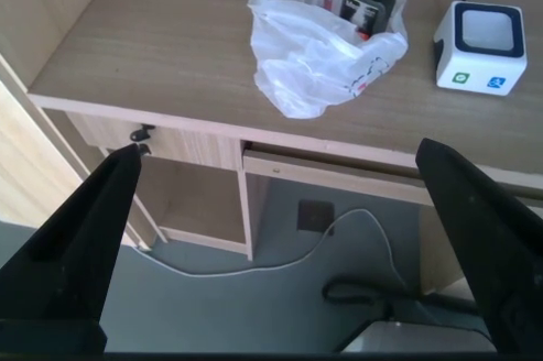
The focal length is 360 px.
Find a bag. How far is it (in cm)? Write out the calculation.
Location: (321, 65)
Edge pixels: (251, 43), (406, 36)
Size in pixels = √((406 − 251)² + (43 − 36)²) = 155 px
Actual size ≈ 19.5 cm
Distance = focal length × actual size / size in pixels = 360 × 19.5 / 155 = 45.3 cm
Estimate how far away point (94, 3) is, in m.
0.64
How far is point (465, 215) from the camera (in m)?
0.10
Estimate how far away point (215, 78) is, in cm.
53.6
